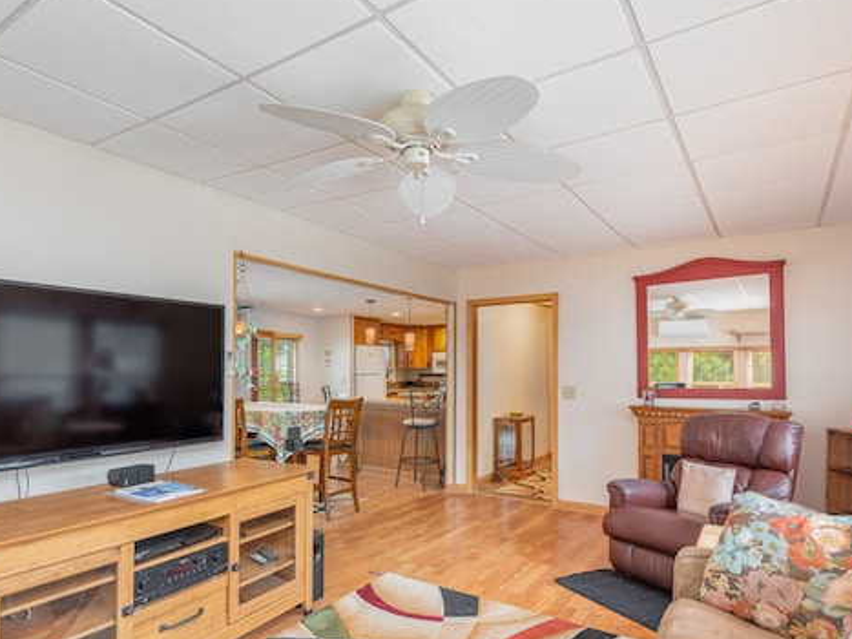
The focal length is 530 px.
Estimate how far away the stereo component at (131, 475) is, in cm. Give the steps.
Edge pixels: (106, 480), (155, 472)
Actual span ≈ 22.7 cm
Apparent span = √((155 − 106)² + (480 − 472)²) = 50 px
Depth = focal length × actual span ÷ apparent span = 530 × 22.7 ÷ 50 = 240.6 cm
